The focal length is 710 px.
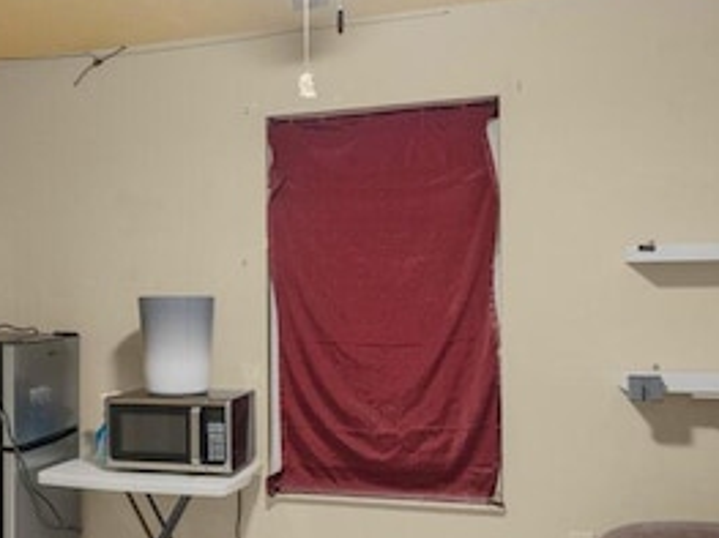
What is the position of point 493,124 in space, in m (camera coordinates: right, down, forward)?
(0.48, -0.53, 2.82)

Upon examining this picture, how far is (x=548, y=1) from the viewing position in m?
2.80

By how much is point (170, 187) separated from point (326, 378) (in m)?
1.04

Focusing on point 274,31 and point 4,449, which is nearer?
point 4,449

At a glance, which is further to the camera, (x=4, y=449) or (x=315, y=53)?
(x=315, y=53)

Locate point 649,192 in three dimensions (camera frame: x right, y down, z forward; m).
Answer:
(1.00, -0.25, 2.68)

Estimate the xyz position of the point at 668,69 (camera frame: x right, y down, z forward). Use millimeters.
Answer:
(1053, -679, 2713)

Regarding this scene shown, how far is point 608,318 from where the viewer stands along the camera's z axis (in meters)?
2.67

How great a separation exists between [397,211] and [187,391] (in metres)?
1.07

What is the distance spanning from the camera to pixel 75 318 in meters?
2.97

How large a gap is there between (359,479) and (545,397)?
2.54 feet

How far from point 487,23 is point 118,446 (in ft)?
6.87

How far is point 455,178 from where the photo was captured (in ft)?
9.23

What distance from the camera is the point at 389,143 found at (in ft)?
9.38

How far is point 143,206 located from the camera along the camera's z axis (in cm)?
297

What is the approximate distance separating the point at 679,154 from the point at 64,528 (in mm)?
2743

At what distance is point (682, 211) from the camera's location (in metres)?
2.66

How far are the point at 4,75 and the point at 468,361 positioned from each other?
2391 mm

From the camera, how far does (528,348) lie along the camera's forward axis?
106 inches

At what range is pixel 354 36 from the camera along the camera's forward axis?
2.89m
